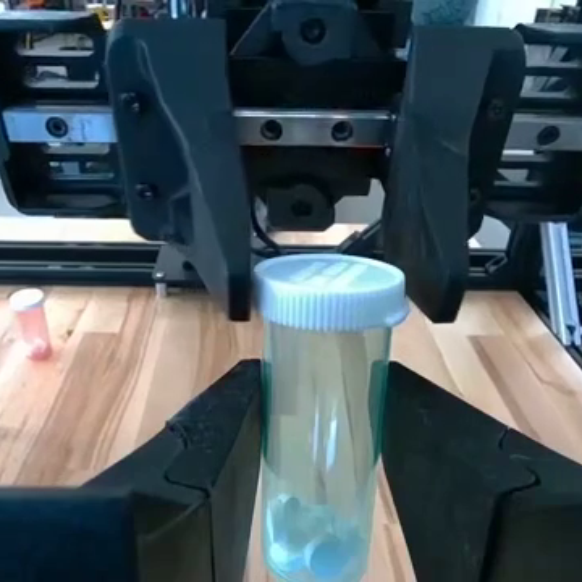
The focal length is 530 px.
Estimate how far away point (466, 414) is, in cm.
8.0
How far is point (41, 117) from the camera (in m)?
0.149
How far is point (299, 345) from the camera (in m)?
0.092
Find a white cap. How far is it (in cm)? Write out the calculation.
Position in the image: (325, 291)
Endpoints: (257, 292), (403, 292)
Span in pixels = 403 - 257 = 146 px
Real span ~ 2.6 cm
Depth = focal length * real span / span in pixels = 530 * 2.6 / 146 = 9.4 cm
